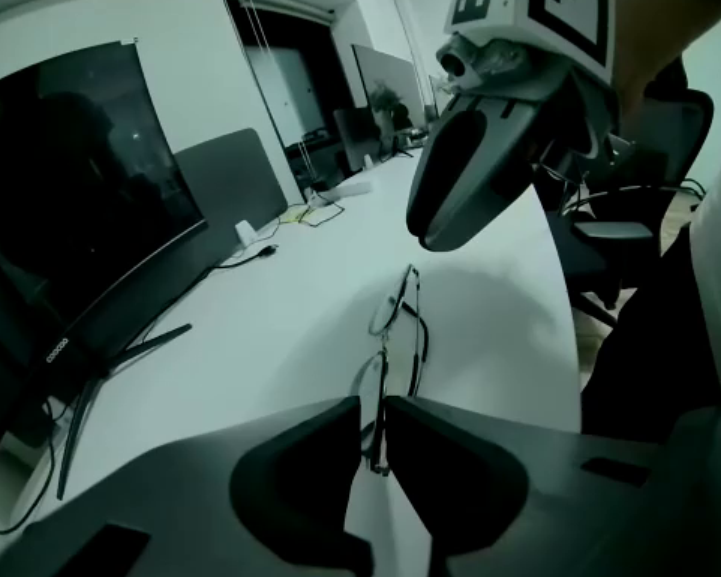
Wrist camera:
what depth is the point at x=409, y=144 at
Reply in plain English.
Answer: Its depth is about 119.3 cm.
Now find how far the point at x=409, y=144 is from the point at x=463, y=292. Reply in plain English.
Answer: 132.2 cm
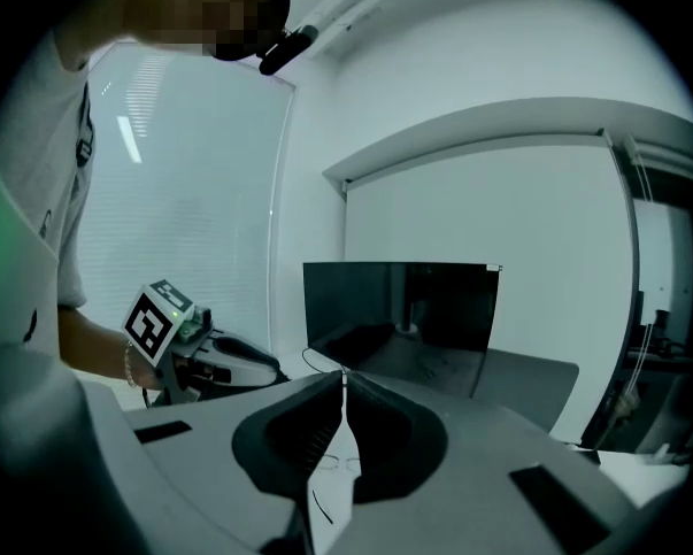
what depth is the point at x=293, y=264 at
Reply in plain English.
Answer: Its depth is about 90.5 cm.
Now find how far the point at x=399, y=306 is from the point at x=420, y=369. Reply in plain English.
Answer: 17.7 cm
